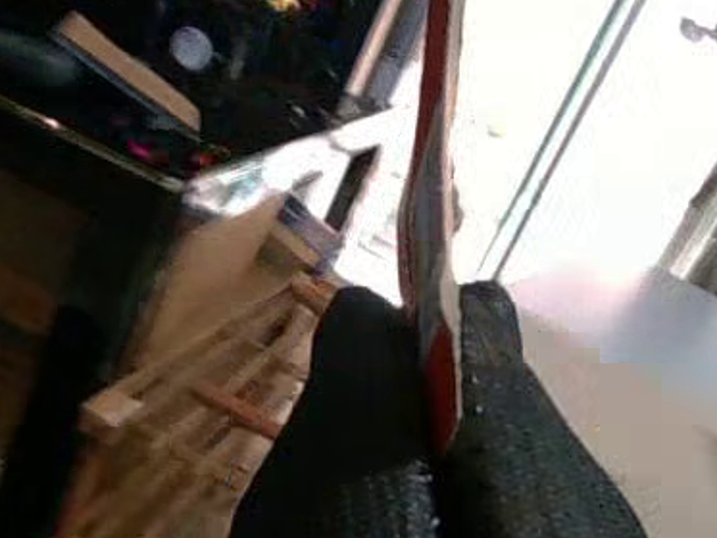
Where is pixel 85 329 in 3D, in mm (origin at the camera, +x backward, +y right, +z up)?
(-715, -252, -56)

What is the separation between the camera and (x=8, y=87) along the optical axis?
68.7 cm

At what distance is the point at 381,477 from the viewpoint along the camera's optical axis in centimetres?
6.3

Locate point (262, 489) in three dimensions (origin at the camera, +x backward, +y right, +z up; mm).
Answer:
(-64, -8, -18)

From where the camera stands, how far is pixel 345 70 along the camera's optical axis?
1.129m

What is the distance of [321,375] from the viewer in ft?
0.240

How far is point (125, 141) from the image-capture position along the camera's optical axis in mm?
694

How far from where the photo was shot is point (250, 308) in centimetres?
96.3

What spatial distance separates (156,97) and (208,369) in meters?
0.292

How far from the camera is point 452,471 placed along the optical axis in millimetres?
64

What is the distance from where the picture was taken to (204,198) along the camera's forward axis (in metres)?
0.733

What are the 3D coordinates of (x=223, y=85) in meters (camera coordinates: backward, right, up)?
(-0.918, -0.160, 0.218)

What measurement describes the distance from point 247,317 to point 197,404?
19.7 centimetres

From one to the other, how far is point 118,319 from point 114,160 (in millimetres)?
148

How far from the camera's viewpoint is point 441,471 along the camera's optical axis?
6.5 centimetres

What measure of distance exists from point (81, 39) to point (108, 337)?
0.283 meters
